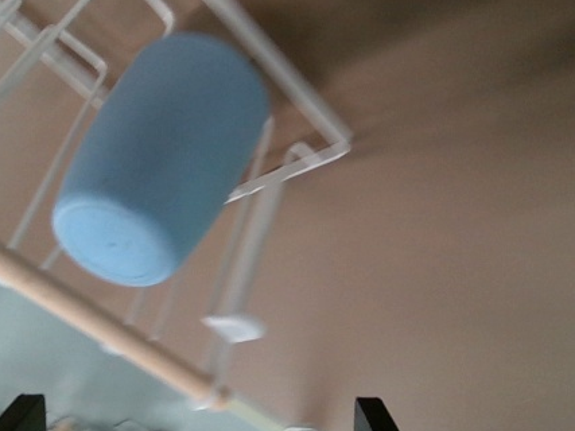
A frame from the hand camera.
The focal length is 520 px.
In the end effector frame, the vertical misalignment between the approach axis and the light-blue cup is 0.080 meters up.
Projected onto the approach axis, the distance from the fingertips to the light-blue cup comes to 0.060 meters.
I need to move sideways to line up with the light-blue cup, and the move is 0.019 meters to the left.
